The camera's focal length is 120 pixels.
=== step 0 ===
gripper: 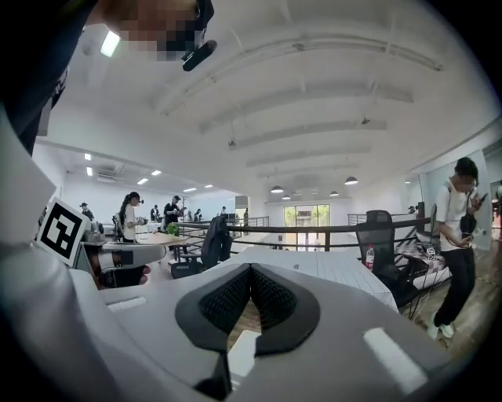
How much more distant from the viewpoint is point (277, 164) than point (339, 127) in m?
2.12 m.
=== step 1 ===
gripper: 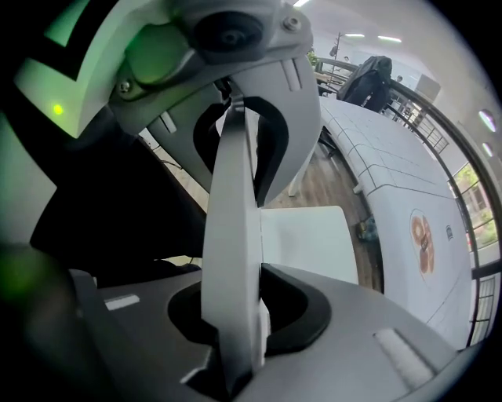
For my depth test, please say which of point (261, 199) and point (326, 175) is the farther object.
Point (326, 175).
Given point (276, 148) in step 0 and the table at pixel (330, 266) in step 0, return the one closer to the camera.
The table at pixel (330, 266) in step 0.
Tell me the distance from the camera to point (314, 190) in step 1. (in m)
1.01 m.
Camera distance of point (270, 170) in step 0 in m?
5.08 m.
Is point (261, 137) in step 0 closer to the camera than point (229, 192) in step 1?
No.
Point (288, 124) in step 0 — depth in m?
2.78 m.
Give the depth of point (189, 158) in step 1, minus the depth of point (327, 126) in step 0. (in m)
-2.57 m.
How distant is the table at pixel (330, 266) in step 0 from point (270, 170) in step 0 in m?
4.74 m.
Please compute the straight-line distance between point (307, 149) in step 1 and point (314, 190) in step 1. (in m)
1.09 m.
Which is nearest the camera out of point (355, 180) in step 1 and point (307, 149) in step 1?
Point (307, 149) in step 1.
